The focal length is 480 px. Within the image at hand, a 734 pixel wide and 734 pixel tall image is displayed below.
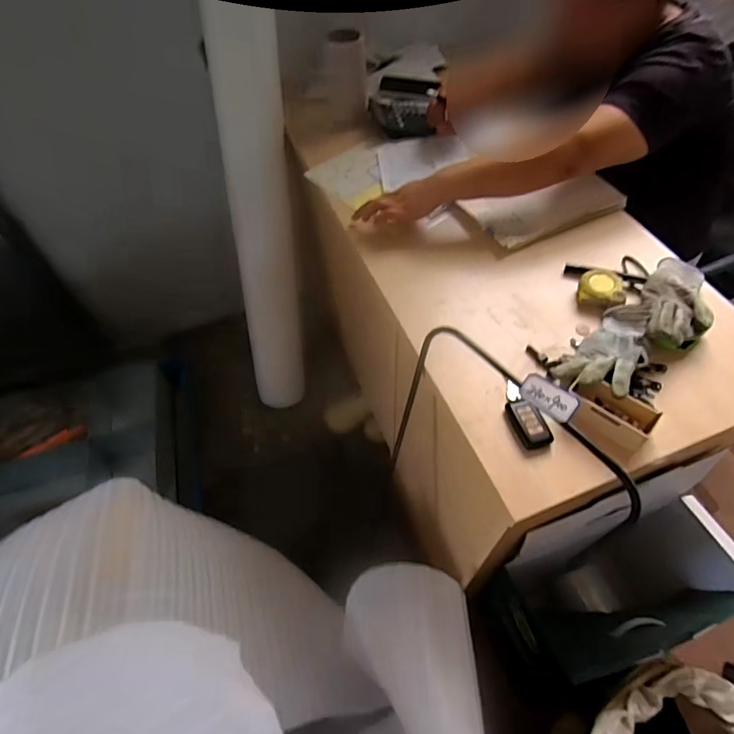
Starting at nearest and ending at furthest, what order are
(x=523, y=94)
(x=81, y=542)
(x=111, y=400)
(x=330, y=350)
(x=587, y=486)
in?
1. (x=587, y=486)
2. (x=81, y=542)
3. (x=523, y=94)
4. (x=111, y=400)
5. (x=330, y=350)

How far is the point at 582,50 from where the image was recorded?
0.93 m

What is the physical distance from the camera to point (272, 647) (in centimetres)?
92.3

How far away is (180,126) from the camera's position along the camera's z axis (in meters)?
1.53

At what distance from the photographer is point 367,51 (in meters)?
1.03

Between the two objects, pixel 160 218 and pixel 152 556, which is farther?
pixel 160 218

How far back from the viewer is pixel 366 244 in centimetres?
85.1

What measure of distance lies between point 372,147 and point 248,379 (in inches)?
35.25

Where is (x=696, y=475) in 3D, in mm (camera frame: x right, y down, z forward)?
(620, 204, 897)

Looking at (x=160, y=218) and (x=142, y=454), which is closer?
(x=142, y=454)

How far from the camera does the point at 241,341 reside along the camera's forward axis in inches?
62.60

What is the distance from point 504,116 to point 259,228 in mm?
627

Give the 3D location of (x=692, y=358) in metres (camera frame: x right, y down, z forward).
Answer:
(0.479, -0.013, 0.700)

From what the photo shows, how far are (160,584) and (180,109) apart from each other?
1392 millimetres

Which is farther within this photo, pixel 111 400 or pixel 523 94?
pixel 111 400

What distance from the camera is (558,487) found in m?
0.59

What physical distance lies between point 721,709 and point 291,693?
0.76m

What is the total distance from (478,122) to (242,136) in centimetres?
53.0

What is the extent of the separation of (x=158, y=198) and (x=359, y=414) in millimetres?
987

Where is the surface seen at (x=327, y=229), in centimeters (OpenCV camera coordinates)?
(-10.4, -36.0, 124.9)

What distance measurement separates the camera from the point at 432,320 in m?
0.75

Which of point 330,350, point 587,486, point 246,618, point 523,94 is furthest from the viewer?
point 330,350

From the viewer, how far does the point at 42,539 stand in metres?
0.81
